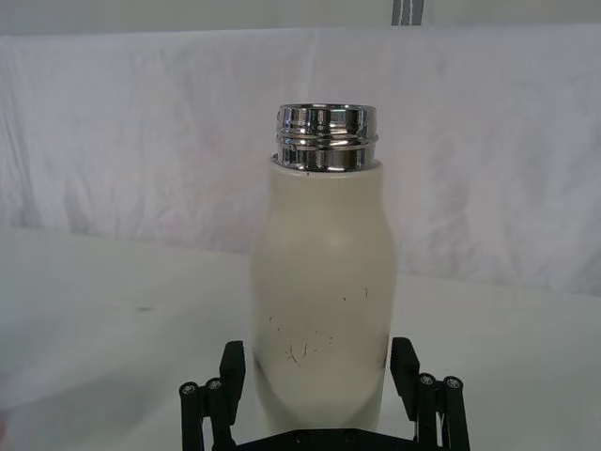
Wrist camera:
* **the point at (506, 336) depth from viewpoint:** 36.9 centimeters
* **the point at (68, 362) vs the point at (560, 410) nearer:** the point at (560, 410)
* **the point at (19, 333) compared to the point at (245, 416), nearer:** the point at (245, 416)
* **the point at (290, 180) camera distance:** 14.4 centimeters
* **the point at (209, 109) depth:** 54.2 centimeters
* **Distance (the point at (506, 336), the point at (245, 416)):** 26.6 centimeters
